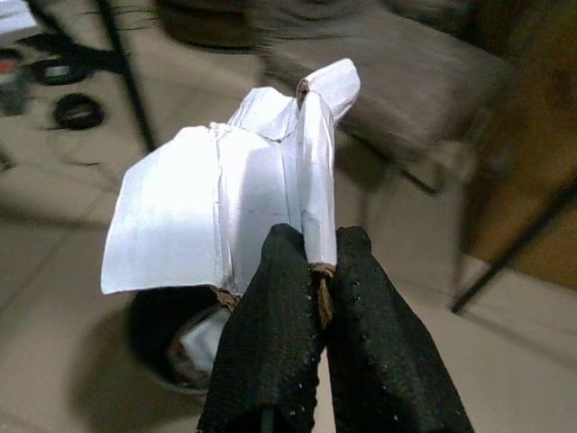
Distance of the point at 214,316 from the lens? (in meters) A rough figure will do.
0.67 m.

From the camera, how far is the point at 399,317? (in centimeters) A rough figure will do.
6 cm.

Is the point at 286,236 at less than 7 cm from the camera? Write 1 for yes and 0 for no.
0

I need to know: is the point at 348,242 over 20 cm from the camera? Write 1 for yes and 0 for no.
0

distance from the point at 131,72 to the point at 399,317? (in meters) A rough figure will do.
0.60 m.

